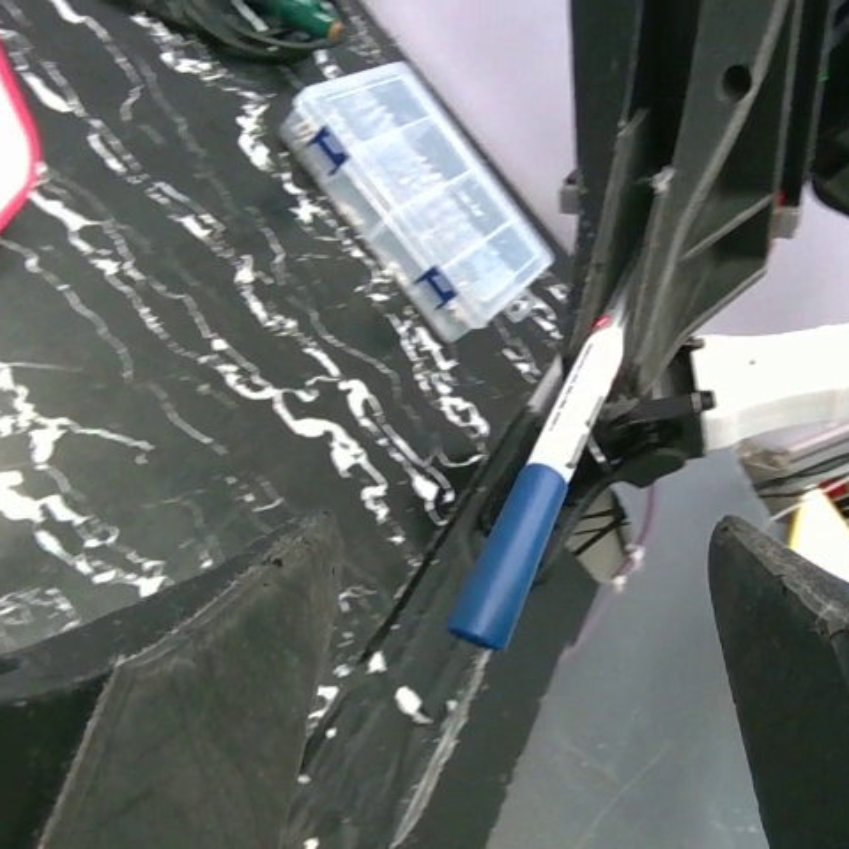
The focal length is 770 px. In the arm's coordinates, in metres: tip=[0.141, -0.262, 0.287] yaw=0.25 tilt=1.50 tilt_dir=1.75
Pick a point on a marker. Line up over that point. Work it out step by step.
Marker: at (492, 602)
Going straight down, the gripper lands at: (520, 523)
Error right in the image ≈ -0.004 m
Error up in the image ≈ -0.016 m
Image right, in the arm's axes = (cos(yaw), sin(yaw)) = (cos(0.25), sin(0.25)) = (0.969, 0.247)
Image up, in the arm's axes = (-sin(yaw), cos(yaw)) = (-0.247, 0.969)
Move = error right * image right + error up * image up = -0.004 * (0.969, 0.247) + (-0.016) * (-0.247, 0.969) = (0.000, -0.016) m
New position = tip + move = (0.141, -0.262) + (0.000, -0.016) = (0.141, -0.278) m
Length of the move = sqrt(0.000^2 + (-0.016)^2) = 0.016 m
Already lined up (within 0.02 m)? 0.016 < 0.02, so yes
